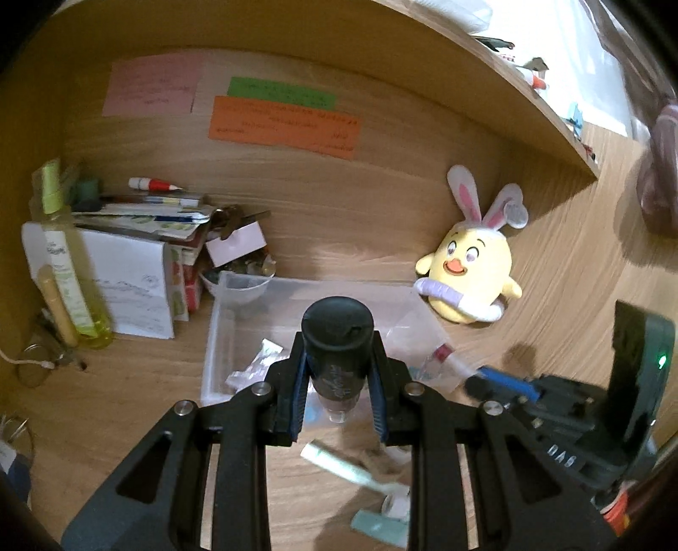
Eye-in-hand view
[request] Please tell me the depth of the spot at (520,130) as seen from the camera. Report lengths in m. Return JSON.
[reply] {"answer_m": 0.280}
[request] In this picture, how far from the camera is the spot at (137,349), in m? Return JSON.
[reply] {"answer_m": 0.231}
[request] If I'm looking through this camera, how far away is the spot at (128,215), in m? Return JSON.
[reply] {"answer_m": 0.208}
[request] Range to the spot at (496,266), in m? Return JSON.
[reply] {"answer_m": 0.367}
